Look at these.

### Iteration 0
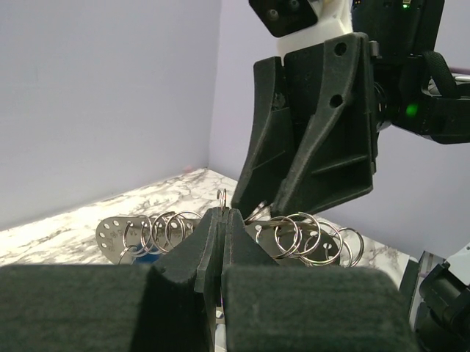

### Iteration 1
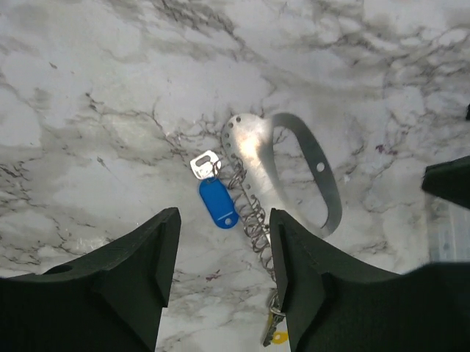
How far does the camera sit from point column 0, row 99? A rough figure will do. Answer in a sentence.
The depth of point column 0, row 99 is 221 millimeters.
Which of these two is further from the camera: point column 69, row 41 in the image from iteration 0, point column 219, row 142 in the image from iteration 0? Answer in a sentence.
Checking point column 69, row 41 in the image from iteration 0 against point column 219, row 142 in the image from iteration 0, the farther from the camera turns out to be point column 219, row 142 in the image from iteration 0.
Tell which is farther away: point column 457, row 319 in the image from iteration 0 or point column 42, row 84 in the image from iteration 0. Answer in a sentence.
Of the two, point column 457, row 319 in the image from iteration 0 and point column 42, row 84 in the image from iteration 0, the farther is point column 42, row 84 in the image from iteration 0.
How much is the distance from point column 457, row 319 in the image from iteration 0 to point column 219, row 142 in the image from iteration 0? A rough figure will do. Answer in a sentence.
A string stretched from point column 457, row 319 in the image from iteration 0 to point column 219, row 142 in the image from iteration 0 would measure 819 millimeters.
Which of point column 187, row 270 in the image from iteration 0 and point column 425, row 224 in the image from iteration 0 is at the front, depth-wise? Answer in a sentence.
Weighing point column 187, row 270 in the image from iteration 0 against point column 425, row 224 in the image from iteration 0 for camera distance, the nearer is point column 187, row 270 in the image from iteration 0.
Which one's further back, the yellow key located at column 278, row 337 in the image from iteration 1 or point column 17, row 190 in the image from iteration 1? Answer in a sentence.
Between the yellow key located at column 278, row 337 in the image from iteration 1 and point column 17, row 190 in the image from iteration 1, the object deeper in the scene is the yellow key located at column 278, row 337 in the image from iteration 1.
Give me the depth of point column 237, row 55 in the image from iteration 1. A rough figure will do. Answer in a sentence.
The camera is separated from point column 237, row 55 in the image from iteration 1 by 251 millimeters.
